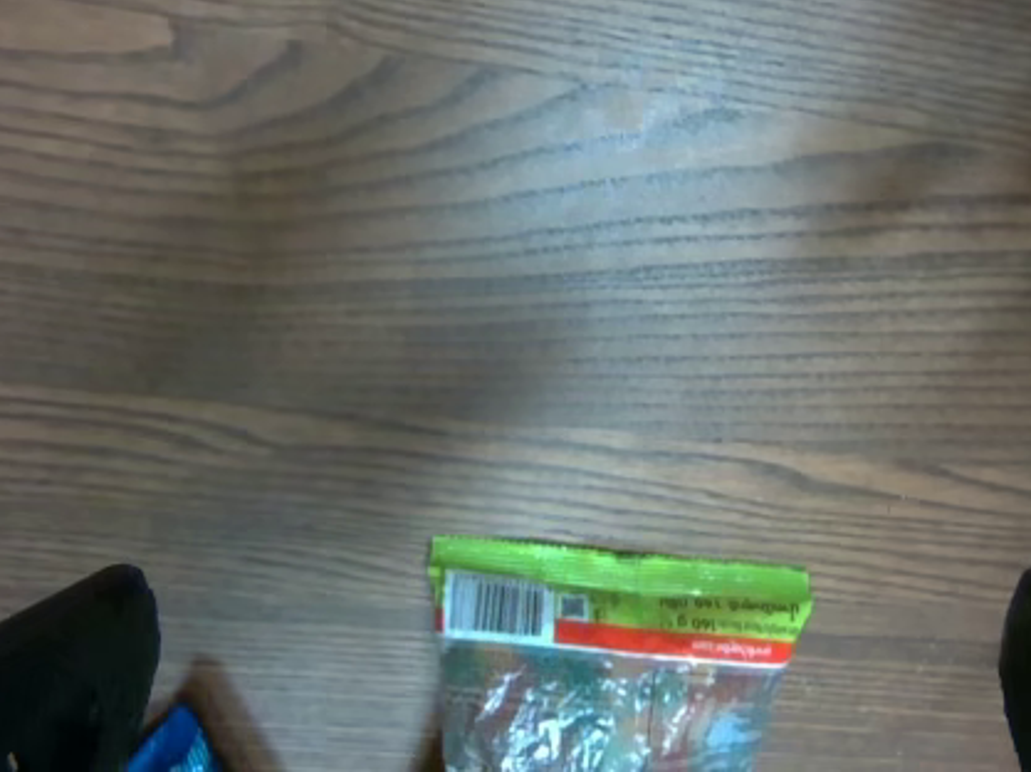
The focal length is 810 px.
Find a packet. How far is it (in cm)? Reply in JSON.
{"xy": [616, 649], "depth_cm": 30.4}
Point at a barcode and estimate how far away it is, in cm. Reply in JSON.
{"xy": [495, 609], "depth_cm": 29.5}
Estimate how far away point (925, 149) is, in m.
0.286
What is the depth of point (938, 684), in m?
0.325
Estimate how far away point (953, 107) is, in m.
0.285
